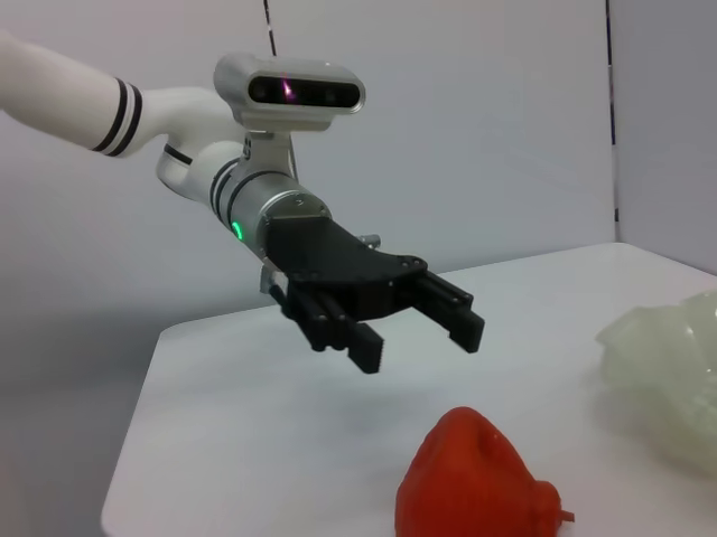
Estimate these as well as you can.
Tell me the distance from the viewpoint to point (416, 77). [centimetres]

81.8 cm

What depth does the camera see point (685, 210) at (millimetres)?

763 mm

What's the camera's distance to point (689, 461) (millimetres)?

423 mm

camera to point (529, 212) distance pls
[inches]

34.8 in

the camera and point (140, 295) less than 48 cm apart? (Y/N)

N

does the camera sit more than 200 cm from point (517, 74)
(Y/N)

N

